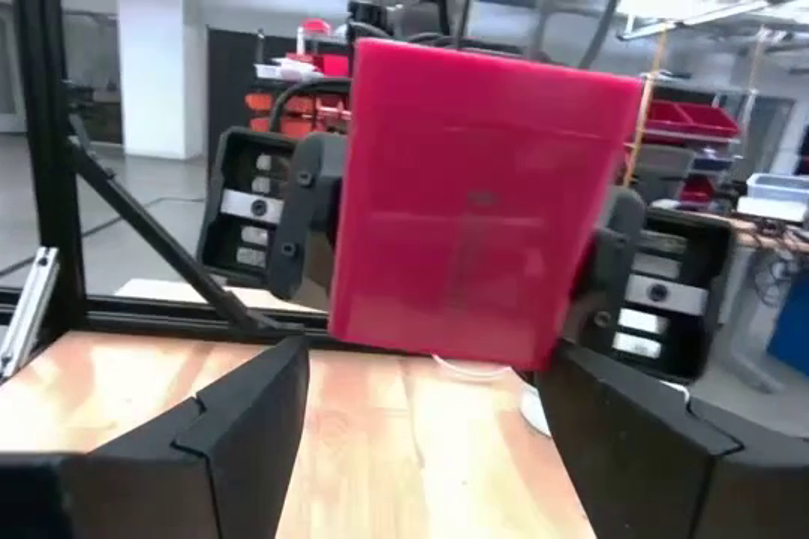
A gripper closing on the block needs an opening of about 44 mm.
